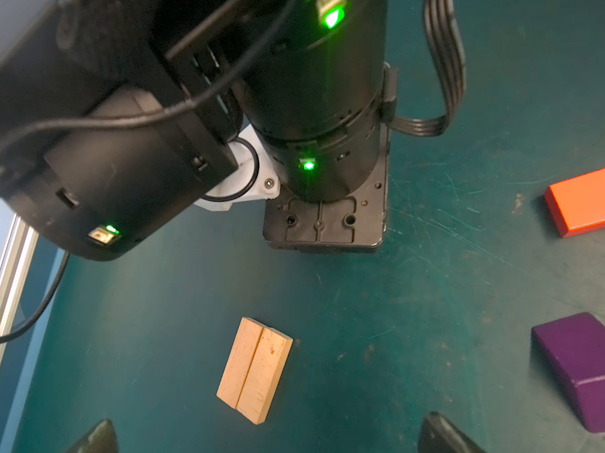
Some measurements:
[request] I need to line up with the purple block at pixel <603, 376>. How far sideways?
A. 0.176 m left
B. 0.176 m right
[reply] B.
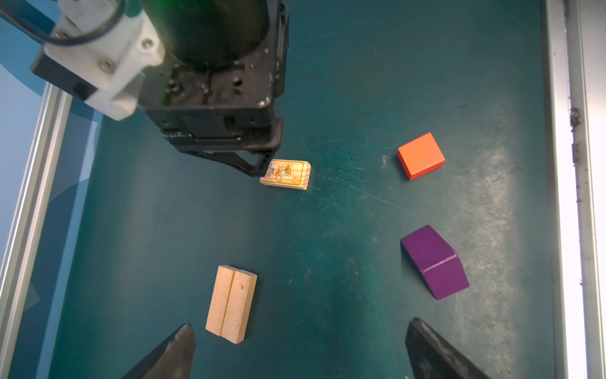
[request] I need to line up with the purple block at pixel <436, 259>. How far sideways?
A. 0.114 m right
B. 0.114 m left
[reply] A.
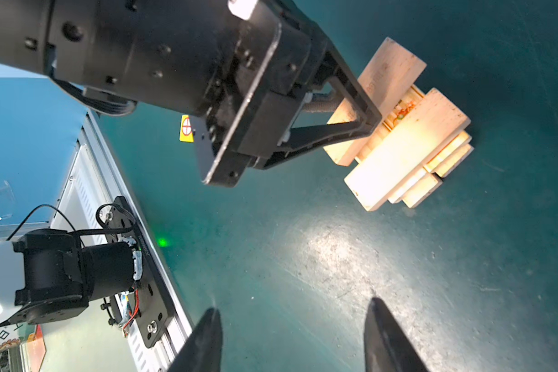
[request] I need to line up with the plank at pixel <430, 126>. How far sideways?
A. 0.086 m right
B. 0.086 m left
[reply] A.
